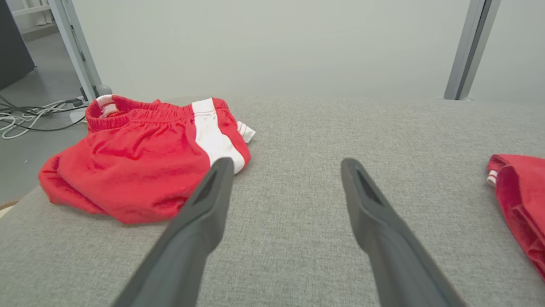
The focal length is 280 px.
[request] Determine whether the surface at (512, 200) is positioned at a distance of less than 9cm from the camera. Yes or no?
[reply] No
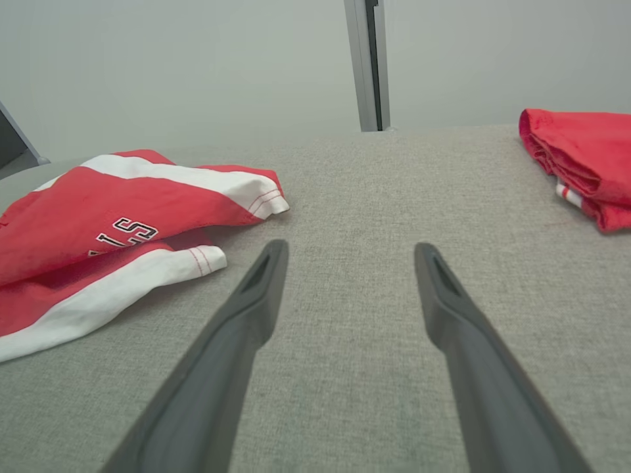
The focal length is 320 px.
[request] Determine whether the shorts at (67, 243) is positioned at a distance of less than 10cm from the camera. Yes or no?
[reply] No
